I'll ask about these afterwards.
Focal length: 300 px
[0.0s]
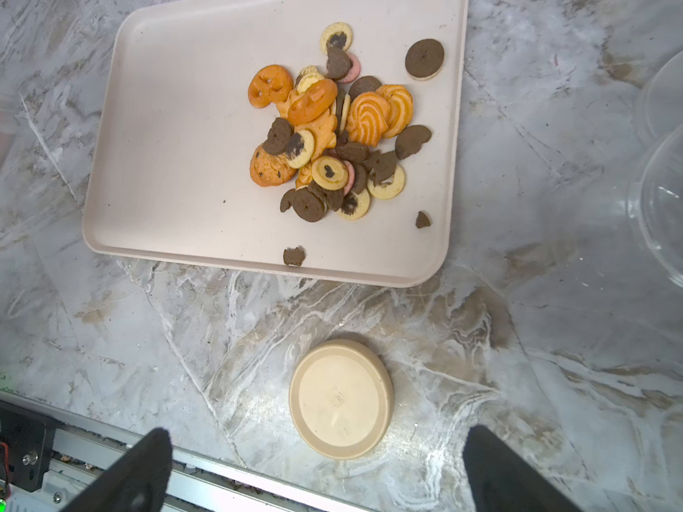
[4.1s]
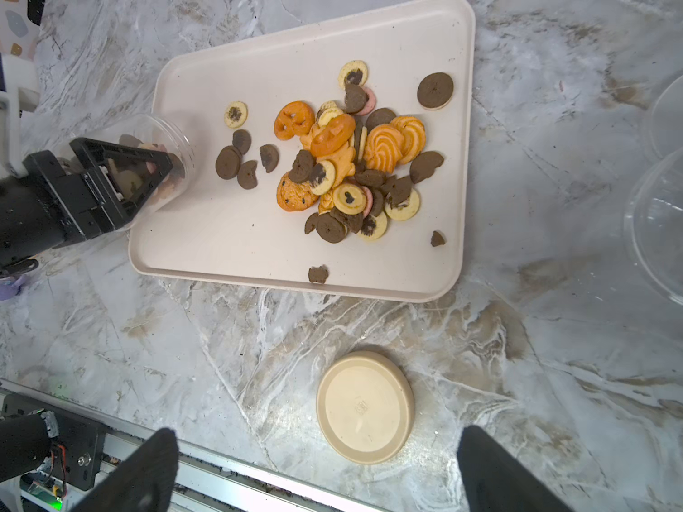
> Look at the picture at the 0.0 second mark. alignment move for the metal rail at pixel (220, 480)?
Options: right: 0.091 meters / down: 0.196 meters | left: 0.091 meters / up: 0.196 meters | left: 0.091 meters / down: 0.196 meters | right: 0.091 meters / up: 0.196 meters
left: 0.091 meters / down: 0.196 meters
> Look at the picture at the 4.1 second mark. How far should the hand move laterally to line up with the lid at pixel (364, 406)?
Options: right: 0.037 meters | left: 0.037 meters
right: 0.037 meters
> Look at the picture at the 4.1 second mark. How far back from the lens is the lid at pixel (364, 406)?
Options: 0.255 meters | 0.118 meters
0.255 meters
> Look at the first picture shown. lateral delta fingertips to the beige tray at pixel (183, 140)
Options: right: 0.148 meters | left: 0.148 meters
left: 0.148 meters
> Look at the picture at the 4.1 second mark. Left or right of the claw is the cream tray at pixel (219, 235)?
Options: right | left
left
